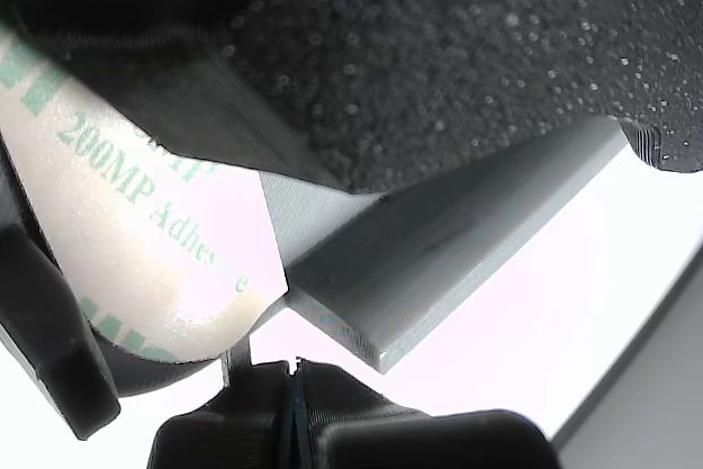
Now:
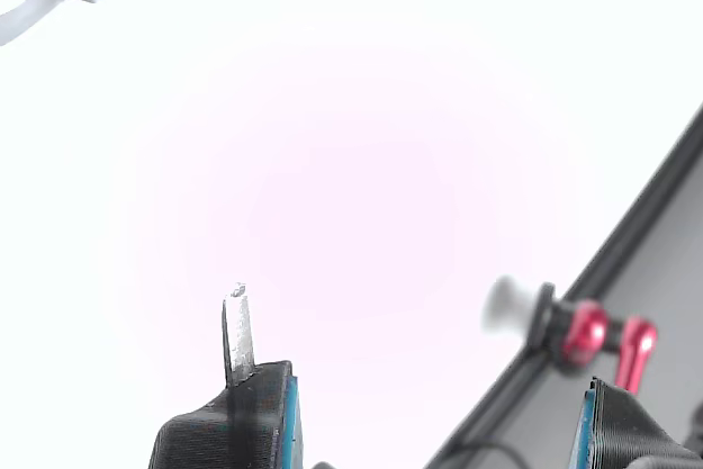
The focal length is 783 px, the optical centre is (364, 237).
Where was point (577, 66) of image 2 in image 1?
[604, 286]
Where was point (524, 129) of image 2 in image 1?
[547, 352]
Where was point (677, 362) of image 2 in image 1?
out of view
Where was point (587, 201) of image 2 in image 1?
[560, 408]
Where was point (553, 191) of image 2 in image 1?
[542, 404]
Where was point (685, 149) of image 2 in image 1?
[640, 346]
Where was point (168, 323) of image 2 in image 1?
out of view
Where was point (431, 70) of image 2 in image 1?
[507, 305]
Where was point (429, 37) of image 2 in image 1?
[519, 271]
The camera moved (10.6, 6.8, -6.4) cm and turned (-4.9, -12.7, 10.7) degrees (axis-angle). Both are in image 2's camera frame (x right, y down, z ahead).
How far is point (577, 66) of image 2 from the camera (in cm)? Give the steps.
Match in image 1: (604, 286)
Lens distortion: too large to triangulate
Estimated depth ≈ 48.1 cm
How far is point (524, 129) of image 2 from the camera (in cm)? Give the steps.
Match in image 1: (547, 352)
Lens distortion: small
With the camera's turn undone = (547, 352) rotated by (4.9, 12.7, -10.7) degrees = (754, 236)
Disparity in x = 754 - 524 = 230 px
Pixels from centre = 754 - 364 = 390 px
Depth = (focal length * move right - pixels from centre * move ahead) / disparity = (783 * 10.6 - 390 * (-6.4)) / 230 = (8299.8 - (-2496)) / 230 = 10795.8 / 230 = 46.9 cm
